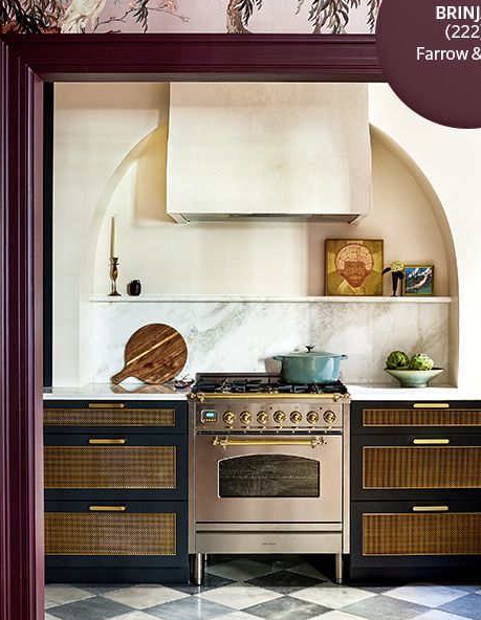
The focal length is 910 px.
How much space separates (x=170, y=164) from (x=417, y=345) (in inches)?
67.6

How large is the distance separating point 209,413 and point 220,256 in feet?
3.59

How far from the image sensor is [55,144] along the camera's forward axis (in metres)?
4.95

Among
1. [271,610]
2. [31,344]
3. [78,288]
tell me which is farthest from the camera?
[78,288]

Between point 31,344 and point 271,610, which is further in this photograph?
point 271,610

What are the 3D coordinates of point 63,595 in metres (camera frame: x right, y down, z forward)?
(-0.84, 1.36, 4.31)

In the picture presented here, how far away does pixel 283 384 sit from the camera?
15.6 ft

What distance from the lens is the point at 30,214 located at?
3075 mm

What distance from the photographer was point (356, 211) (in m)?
4.66

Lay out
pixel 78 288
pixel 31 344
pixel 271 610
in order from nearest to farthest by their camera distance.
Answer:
1. pixel 31 344
2. pixel 271 610
3. pixel 78 288

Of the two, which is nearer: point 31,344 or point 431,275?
point 31,344

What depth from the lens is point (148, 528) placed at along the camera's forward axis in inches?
174

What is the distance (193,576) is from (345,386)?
1228mm

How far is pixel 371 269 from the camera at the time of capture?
5.13m

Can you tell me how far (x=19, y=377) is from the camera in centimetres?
306

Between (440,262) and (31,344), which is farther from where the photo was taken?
(440,262)

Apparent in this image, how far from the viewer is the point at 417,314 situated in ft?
16.8

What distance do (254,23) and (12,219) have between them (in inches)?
40.9

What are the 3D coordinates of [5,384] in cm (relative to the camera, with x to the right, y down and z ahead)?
(-79, 25, 306)

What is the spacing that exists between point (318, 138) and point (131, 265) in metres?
1.30

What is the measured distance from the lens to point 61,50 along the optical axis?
3.05m

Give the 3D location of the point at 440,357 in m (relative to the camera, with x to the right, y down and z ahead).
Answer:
(1.14, 0.27, 5.12)

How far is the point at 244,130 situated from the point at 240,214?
1.42 feet
